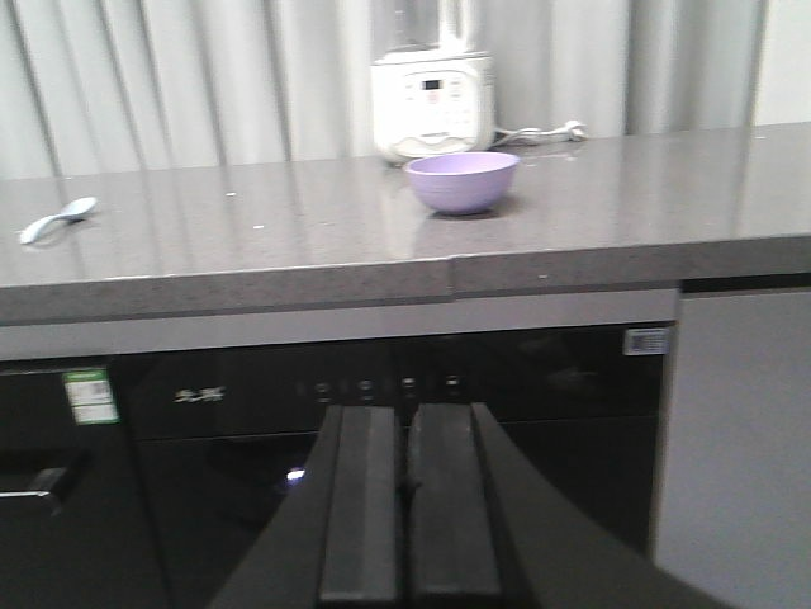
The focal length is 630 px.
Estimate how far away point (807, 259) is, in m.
0.586
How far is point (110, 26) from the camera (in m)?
1.146
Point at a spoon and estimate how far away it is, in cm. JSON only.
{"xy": [74, 212], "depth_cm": 86.3}
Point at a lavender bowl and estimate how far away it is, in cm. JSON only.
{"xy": [463, 183], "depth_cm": 68.7}
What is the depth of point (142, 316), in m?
0.649
